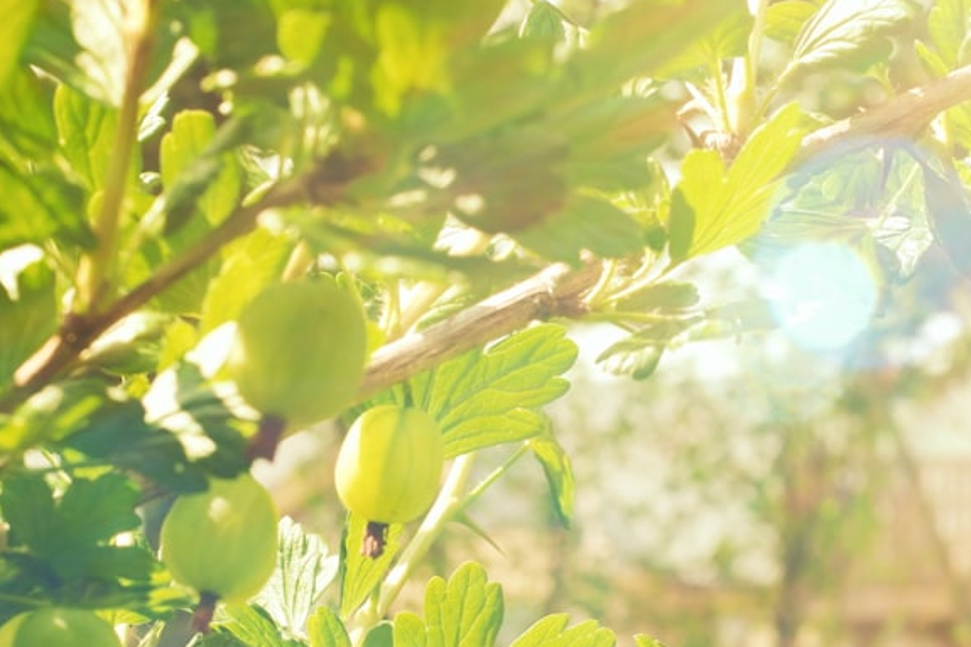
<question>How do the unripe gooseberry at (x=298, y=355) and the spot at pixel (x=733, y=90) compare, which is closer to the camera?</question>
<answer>unripe gooseberry at (x=298, y=355)</answer>
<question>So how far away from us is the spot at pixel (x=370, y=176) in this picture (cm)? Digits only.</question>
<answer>17.9</answer>
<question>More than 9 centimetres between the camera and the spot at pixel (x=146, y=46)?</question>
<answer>yes</answer>
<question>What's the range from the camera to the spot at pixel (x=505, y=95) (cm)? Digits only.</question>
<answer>17.4</answer>
